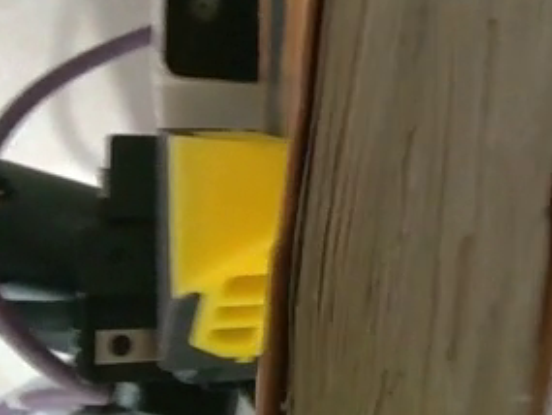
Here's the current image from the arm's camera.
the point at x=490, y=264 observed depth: 6.3 centimetres.
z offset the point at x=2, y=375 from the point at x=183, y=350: 67.3 centimetres.
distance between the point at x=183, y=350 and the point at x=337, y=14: 11.8 centimetres.
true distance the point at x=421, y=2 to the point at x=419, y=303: 2.6 centimetres.
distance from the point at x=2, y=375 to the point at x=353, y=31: 85.1 centimetres.
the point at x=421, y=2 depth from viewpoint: 6.4 centimetres.
